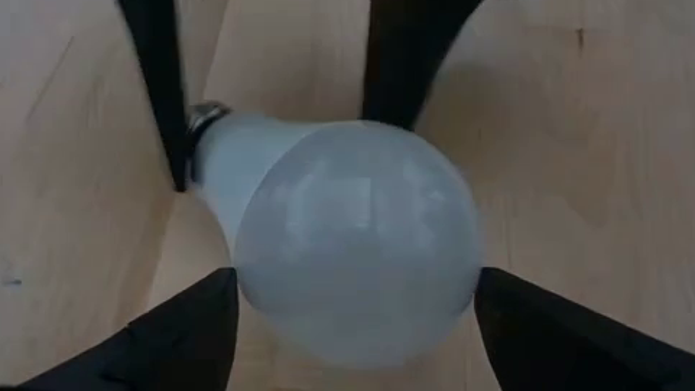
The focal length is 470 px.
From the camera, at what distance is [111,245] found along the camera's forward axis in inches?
6.62

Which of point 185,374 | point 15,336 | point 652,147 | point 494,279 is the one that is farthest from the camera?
point 652,147

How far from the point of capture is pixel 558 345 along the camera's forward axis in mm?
78

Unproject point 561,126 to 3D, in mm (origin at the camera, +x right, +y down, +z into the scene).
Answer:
(83, -27, 188)

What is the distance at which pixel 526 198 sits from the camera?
176 mm

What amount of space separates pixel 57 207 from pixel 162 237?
0.046m

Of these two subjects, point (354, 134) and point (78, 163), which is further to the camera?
point (78, 163)

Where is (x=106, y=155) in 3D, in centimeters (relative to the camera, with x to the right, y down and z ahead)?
(-9.9, -1.7, 18.5)

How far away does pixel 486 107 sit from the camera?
0.194 meters

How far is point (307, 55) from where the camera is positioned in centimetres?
20.1

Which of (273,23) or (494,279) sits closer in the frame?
(494,279)

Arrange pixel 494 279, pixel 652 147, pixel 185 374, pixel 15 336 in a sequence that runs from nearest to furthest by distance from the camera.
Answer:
pixel 185 374 < pixel 494 279 < pixel 15 336 < pixel 652 147

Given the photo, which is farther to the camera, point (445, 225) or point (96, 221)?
point (96, 221)

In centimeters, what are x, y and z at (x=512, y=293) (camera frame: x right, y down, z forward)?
(3.2, 1.9, 9.2)

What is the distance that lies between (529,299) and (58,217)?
0.552ft

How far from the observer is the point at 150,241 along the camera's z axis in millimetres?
169

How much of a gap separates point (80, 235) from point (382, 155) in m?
0.129

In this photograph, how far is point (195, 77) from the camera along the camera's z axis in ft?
0.634

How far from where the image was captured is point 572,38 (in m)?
0.210

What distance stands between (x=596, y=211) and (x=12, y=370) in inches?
8.26

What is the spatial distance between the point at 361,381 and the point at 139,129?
13.6 centimetres

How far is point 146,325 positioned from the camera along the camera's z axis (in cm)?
7.2
